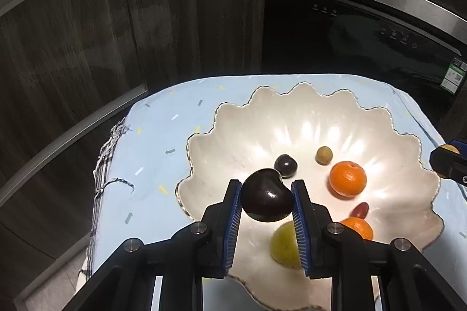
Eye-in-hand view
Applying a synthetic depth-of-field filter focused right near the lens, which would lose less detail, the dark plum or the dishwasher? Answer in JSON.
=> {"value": "the dark plum"}
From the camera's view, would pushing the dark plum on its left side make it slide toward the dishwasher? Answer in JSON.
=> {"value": "yes"}
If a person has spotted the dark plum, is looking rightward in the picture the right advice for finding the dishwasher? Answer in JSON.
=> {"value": "yes"}
